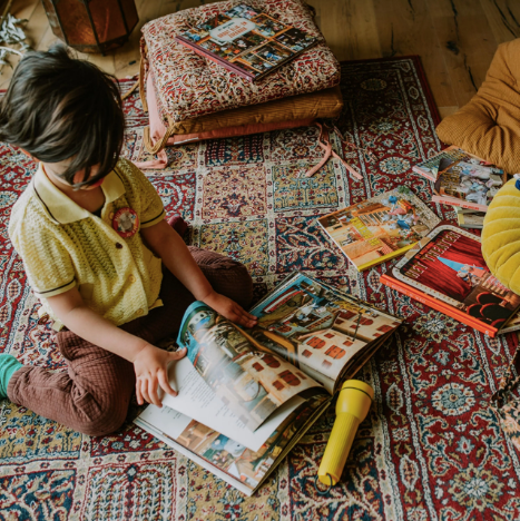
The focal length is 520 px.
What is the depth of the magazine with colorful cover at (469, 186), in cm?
139.4
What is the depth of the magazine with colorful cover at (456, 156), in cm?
148.2
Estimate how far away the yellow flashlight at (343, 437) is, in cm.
93.9
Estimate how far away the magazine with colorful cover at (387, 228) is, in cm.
134.6
